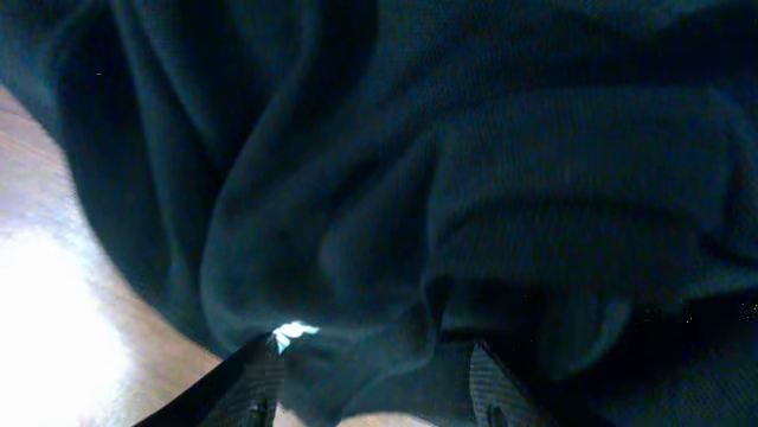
The dark fabric at 346,158: nearer than 20 mm to the end effector's fingertips? Answer yes or no.
=> No
